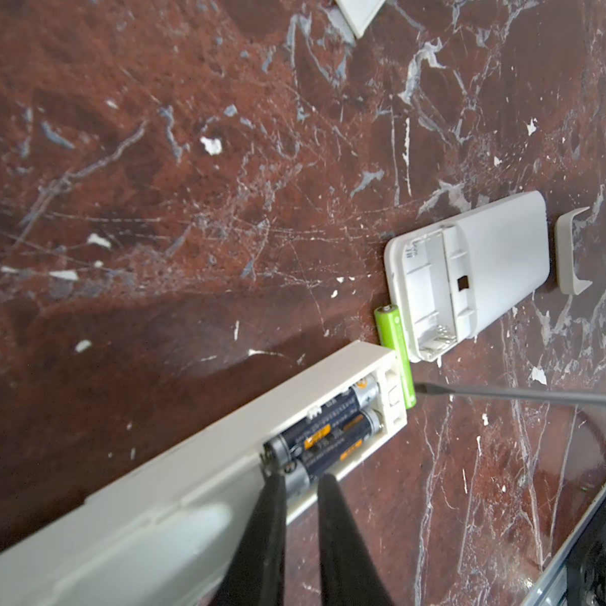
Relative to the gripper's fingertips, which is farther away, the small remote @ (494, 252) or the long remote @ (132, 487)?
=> The small remote.
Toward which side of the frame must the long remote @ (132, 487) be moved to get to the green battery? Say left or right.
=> Right.
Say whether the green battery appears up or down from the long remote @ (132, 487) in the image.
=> Up.
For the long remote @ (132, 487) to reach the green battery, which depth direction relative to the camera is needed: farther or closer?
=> Farther.
